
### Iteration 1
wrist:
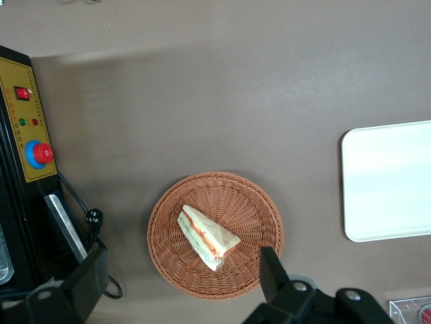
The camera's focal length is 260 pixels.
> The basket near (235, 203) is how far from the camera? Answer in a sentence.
The basket near (235, 203) lies at roughly 58.7cm from the camera.

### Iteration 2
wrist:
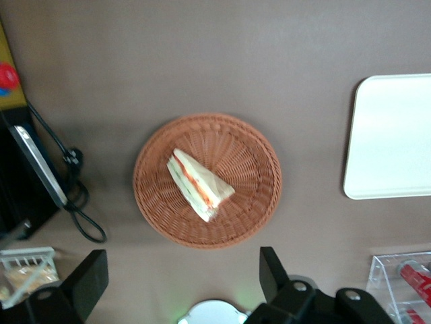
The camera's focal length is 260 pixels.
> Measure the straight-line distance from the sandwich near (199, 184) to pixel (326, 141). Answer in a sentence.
distance from the sandwich near (199, 184) to pixel (326, 141) is roughly 28.8cm
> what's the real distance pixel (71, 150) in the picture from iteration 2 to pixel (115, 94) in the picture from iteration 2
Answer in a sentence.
In the real scene, pixel (71, 150) in the picture from iteration 2 and pixel (115, 94) in the picture from iteration 2 are separated by 14.5cm, point to point.

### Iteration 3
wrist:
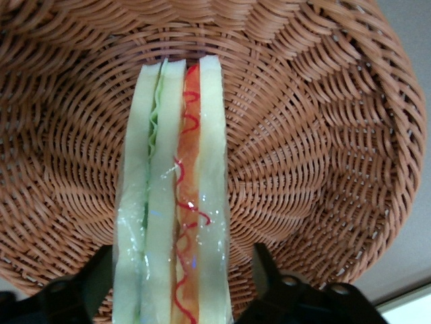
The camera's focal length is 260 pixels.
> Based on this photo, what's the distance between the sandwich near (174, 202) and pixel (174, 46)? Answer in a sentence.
From the sandwich near (174, 202) to pixel (174, 46) it is 9.3cm.

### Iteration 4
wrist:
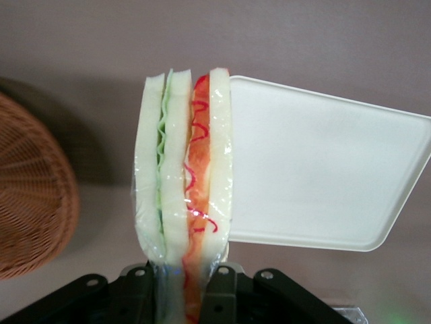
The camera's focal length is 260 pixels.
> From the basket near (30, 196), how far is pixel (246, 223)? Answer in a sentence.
The basket near (30, 196) and pixel (246, 223) are 33.2cm apart.
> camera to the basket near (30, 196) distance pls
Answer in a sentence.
The z-distance from the camera to the basket near (30, 196) is 37.2cm.
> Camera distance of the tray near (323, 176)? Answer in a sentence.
The range from the camera to the tray near (323, 176) is 43.2cm.
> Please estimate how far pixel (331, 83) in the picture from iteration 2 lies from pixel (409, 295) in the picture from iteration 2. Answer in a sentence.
Measured in 3D, the distance from pixel (331, 83) in the picture from iteration 2 to pixel (409, 295) in the picture from iteration 2 is 60.5cm.
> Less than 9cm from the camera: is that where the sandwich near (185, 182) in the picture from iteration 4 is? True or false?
false
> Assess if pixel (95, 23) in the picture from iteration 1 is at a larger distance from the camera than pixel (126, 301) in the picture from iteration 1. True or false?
false
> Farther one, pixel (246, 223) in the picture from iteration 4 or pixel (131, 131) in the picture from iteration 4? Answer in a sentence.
Out of pixel (246, 223) in the picture from iteration 4 and pixel (131, 131) in the picture from iteration 4, the one further from the camera is pixel (246, 223) in the picture from iteration 4.
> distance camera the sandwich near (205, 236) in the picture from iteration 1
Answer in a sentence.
The z-distance from the camera to the sandwich near (205, 236) in the picture from iteration 1 is 51.8cm.
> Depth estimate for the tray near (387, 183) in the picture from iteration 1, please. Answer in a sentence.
Along the camera's viewing axis, the tray near (387, 183) in the picture from iteration 1 is 59.4cm out.
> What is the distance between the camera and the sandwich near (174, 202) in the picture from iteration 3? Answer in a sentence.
The depth of the sandwich near (174, 202) in the picture from iteration 3 is 12.2cm.
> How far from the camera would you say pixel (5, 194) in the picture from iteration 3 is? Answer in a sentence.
The camera is separated from pixel (5, 194) in the picture from iteration 3 by 17.6cm.
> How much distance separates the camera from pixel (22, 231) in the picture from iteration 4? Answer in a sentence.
The photo places pixel (22, 231) in the picture from iteration 4 at a depth of 39.4cm.
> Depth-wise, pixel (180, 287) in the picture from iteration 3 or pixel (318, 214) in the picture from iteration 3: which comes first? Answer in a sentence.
In the depth comparison of pixel (180, 287) in the picture from iteration 3 and pixel (318, 214) in the picture from iteration 3, the closer one is pixel (180, 287) in the picture from iteration 3.
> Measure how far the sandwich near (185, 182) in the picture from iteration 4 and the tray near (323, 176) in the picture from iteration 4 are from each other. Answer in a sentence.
A string stretched from the sandwich near (185, 182) in the picture from iteration 4 to the tray near (323, 176) in the picture from iteration 4 would measure 36.1cm.
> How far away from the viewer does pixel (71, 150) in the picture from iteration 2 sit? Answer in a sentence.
Along the camera's viewing axis, pixel (71, 150) in the picture from iteration 2 is 52.1cm out.
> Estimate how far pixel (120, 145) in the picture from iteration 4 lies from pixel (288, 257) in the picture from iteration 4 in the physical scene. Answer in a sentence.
Pixel (288, 257) in the picture from iteration 4 and pixel (120, 145) in the picture from iteration 4 are 36.1cm apart.
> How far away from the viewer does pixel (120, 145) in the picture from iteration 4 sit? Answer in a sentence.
The distance from the camera to pixel (120, 145) in the picture from iteration 4 comes out to 37.5cm.
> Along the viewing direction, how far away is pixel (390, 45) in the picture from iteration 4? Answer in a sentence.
Looking through the camera, pixel (390, 45) in the picture from iteration 4 is about 36.3cm away.
